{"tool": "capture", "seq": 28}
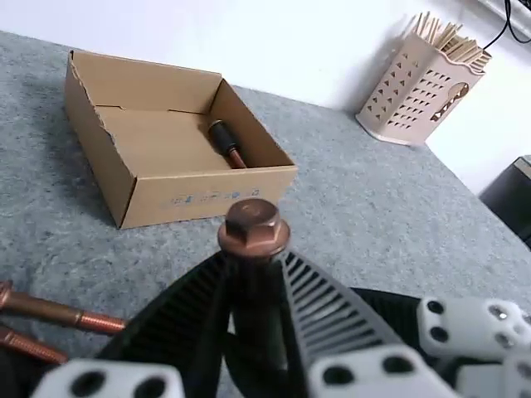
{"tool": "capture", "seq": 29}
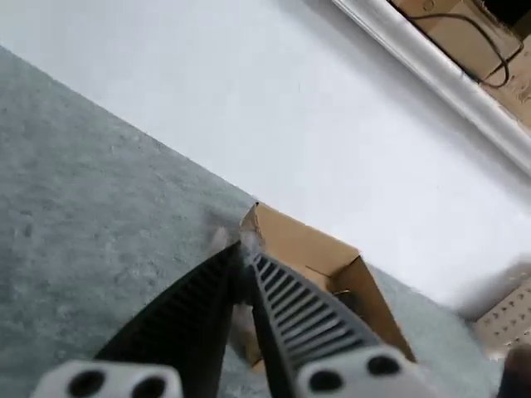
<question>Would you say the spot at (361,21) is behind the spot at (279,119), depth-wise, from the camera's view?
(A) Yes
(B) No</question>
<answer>B</answer>
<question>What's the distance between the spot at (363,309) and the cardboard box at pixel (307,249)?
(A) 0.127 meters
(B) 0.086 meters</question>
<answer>B</answer>
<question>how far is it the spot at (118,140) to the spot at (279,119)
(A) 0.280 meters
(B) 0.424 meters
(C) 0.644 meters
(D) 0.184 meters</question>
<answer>D</answer>
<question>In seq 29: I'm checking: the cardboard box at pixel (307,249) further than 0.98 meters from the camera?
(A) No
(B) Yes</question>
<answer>A</answer>
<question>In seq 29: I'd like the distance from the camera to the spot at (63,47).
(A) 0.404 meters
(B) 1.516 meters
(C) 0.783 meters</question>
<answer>A</answer>
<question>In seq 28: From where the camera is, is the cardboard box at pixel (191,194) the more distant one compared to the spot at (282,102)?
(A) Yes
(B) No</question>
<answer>B</answer>
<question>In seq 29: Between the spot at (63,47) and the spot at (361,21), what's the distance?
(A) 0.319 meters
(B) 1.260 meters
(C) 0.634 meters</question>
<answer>A</answer>
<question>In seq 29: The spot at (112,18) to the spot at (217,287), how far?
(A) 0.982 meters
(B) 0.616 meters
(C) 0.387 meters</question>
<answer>C</answer>
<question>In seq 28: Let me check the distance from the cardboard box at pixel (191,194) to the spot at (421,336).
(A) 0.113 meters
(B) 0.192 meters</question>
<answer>B</answer>
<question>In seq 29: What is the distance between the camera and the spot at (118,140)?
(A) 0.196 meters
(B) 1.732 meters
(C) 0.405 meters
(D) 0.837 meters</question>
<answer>C</answer>
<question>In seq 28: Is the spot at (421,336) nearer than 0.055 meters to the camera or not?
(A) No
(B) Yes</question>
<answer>A</answer>
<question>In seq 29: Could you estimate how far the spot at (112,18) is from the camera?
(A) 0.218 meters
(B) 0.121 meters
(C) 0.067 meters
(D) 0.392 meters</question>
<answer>D</answer>
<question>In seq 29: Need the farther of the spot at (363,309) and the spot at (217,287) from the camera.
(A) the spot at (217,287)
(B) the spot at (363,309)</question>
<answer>B</answer>
